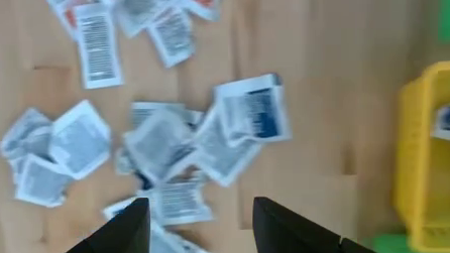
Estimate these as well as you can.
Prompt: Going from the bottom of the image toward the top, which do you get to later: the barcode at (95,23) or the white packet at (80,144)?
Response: The barcode.

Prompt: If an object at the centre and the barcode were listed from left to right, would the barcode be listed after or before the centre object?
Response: Before.

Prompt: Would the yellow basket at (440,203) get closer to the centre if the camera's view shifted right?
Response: Yes.

